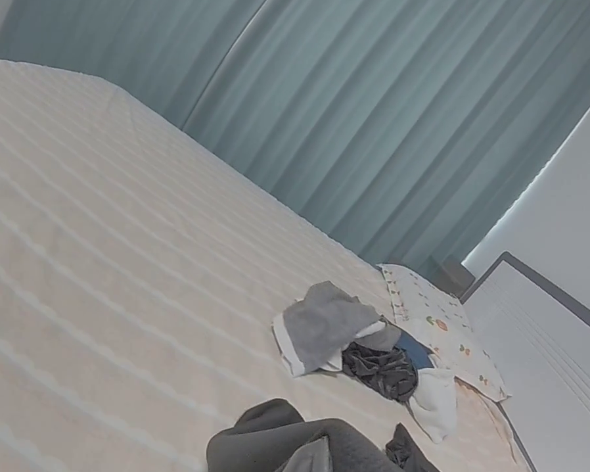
[request] Looking at this photo, what's the depth of the spot at (54,466) in metres? Answer in JSON.
[reply] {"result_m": 0.22}
[request] Between the spot at (502,446) and the spot at (330,220), how much farther out is the latter in metres? Answer in JSON.
[reply] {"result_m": 1.13}
[request] Roughly how far is the spot at (54,466) from the spot at (366,275) in the actual scene in metres? Answer in JSON.
[reply] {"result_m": 1.24}
[request] Checking: how far is the spot at (366,275) from my camera right now in metres? Answer in JSON.
[reply] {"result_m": 1.36}
